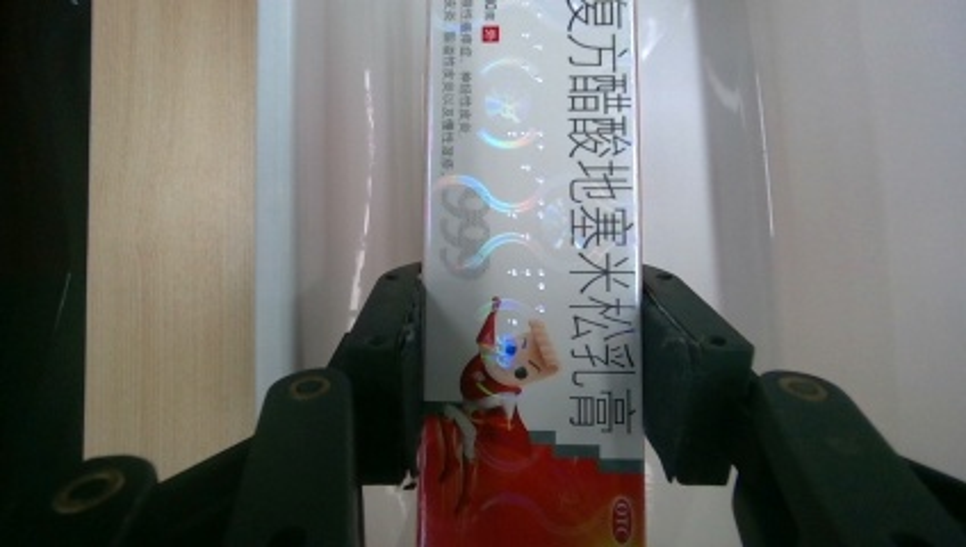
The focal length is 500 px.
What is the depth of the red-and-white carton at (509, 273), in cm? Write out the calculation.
Real size ≈ 4.0 cm
Edges: (422, 273), (639, 273)
Size in the image = 639 − 422 = 217 px
Distance from the camera = focal length × real size / size in the image = 500 × 4.0 / 217 = 9.2 cm
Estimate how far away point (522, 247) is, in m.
0.092
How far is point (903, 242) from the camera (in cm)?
21.7
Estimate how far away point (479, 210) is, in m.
0.094
